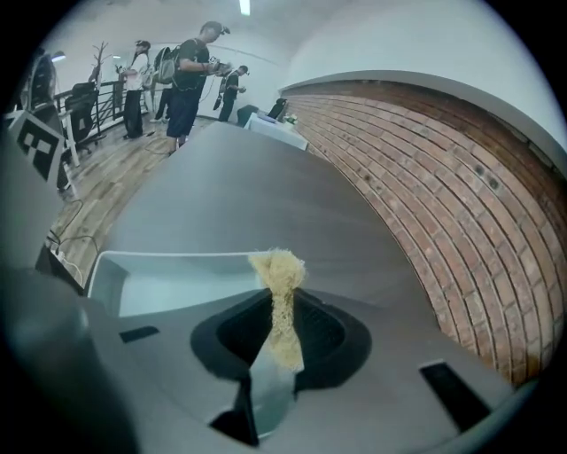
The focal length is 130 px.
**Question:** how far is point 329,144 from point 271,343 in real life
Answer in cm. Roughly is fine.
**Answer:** It comes to 120 centimeters.

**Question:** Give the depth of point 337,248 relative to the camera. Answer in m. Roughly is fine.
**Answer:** Approximately 0.27 meters.

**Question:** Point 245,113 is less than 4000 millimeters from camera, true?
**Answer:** yes

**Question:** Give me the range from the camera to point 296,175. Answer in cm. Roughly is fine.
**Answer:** Looks like 44 centimeters.

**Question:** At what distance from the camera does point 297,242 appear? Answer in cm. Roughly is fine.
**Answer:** Roughly 23 centimeters from the viewpoint.

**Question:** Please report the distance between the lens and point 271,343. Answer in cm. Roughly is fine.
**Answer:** Its depth is about 10 centimeters.

